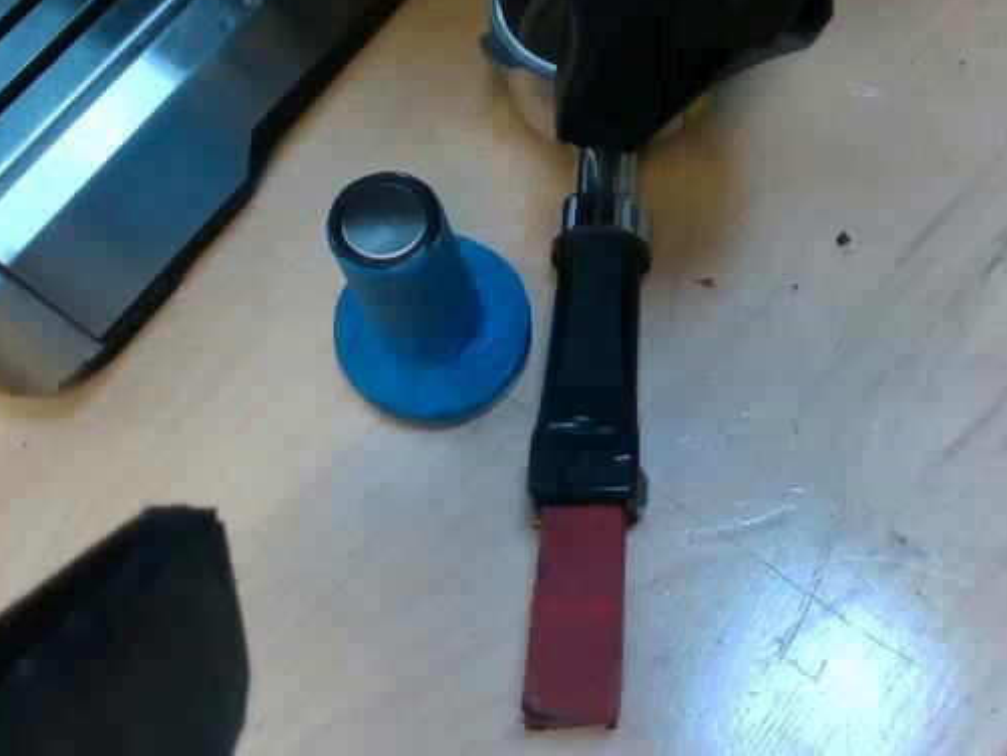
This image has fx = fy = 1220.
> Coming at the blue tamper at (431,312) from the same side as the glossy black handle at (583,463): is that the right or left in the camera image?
Right.
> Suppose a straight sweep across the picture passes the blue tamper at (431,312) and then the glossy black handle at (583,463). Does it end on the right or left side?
Right.
